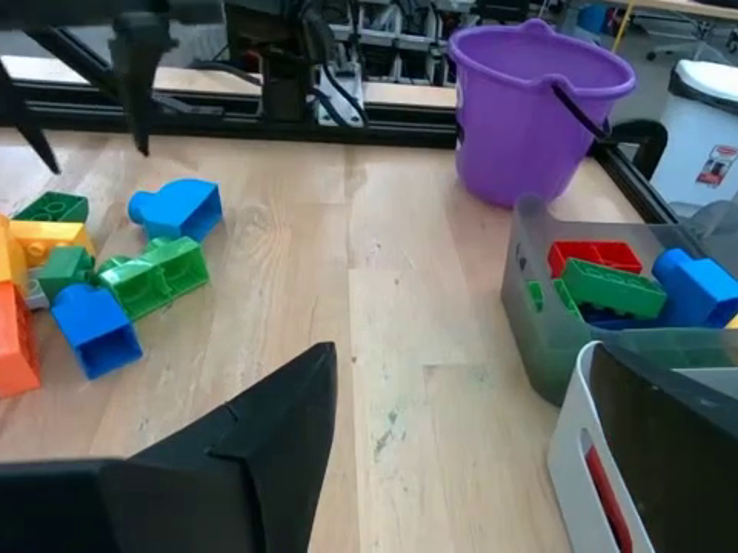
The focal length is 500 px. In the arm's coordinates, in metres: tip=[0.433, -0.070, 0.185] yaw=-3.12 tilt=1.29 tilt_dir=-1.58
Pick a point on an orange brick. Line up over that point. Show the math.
Orange brick: at (3, 361)
Going straight down, the gripper lands: below the image
Error right in the image ≈ -0.218 m
Error up in the image ≈ 0.108 m
Image right, in the arm's axes = (cos(yaw), sin(yaw)) = (cos(-3.12), sin(-3.12)) = (-1.000, -0.022)
Image up, in the arm's axes = (-sin(yaw), cos(yaw)) = (0.022, -1.000)
Move = error right × image right + error up × image up = -0.218 × (-1.000, -0.022) + 0.108 × (0.022, -1.000) = (0.220, -0.103) m
New position = tip + move = (0.433, -0.070) + (0.220, -0.103) = (0.653, -0.173) m
Distance to move = √(0.220² + (-0.103)²) = 0.243 m
Lined up already (within 0.02 m)? 0.243 ≥ 0.02, so no
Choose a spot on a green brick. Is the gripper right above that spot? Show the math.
Green brick: at (611, 289)
Going straight down, the gripper lands: below the image
Error right in the image ≈ 0.129 m
Error up in the image ≈ 0.187 m
Image right, in the arm's axes = (cos(yaw), sin(yaw)) = (cos(-3.12), sin(-3.12)) = (-1.000, -0.022)
Image up, in the arm's axes = (-sin(yaw), cos(yaw)) = (0.022, -1.000)
Move = error right × image right + error up × image up = 0.129 × (-1.000, -0.022) + 0.187 × (0.022, -1.000) = (-0.125, -0.190) m
New position = tip + move = (0.433, -0.070) + (-0.125, -0.190) = (0.308, -0.260) m
Distance to move = √((-0.125)² + (-0.190)²) = 0.227 m
Lined up (within 0.02 m)? 0.227 ≥ 0.02, so no
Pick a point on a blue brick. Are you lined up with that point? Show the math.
Blue brick: at (91, 320)
Going straight down, the gripper lands: below the image
Error right in the image ≈ -0.186 m
Error up in the image ≈ 0.137 m
Image right, in the arm's axes = (cos(yaw), sin(yaw)) = (cos(-3.12), sin(-3.12)) = (-1.000, -0.022)
Image up, in the arm's axes = (-sin(yaw), cos(yaw)) = (0.022, -1.000)
Move = error right × image right + error up × image up = -0.186 × (-1.000, -0.022) + 0.137 × (0.022, -1.000) = (0.189, -0.133) m
New position = tip + move = (0.433, -0.070) + (0.189, -0.133) = (0.622, -0.203) m
Distance to move = √(0.189² + (-0.133)²) = 0.231 m
Lined up (within 0.02 m)? 0.231 ≥ 0.02, so no
